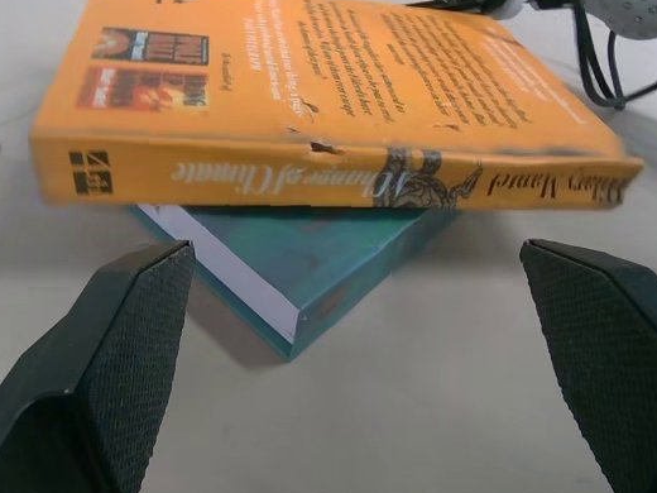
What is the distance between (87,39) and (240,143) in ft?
0.303

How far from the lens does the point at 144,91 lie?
178mm

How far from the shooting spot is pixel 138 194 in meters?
0.170

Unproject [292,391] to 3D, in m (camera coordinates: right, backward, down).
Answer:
(-0.013, -0.173, 0.050)

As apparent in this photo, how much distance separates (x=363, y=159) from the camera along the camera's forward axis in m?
0.176

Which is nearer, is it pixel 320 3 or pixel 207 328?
pixel 207 328

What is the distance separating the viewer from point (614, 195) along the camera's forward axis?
0.701ft

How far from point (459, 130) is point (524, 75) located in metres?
0.081

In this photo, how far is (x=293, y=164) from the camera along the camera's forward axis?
17.2 centimetres

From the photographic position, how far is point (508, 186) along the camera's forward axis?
0.650ft

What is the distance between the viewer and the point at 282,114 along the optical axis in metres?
0.184

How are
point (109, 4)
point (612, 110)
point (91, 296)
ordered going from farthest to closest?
point (612, 110) > point (109, 4) > point (91, 296)

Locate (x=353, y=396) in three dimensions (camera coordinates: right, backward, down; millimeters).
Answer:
(8, -176, 52)

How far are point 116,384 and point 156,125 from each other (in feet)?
0.390

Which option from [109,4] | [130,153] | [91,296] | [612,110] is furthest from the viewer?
[612,110]

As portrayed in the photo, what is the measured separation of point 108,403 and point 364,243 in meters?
0.137

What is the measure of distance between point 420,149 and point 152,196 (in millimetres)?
98

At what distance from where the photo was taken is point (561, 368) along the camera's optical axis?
0.089 m

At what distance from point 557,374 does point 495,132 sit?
0.448 feet

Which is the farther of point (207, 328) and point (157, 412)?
point (207, 328)

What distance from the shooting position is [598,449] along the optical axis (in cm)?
7.8

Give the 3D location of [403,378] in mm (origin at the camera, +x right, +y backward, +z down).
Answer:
(27, -185, 48)
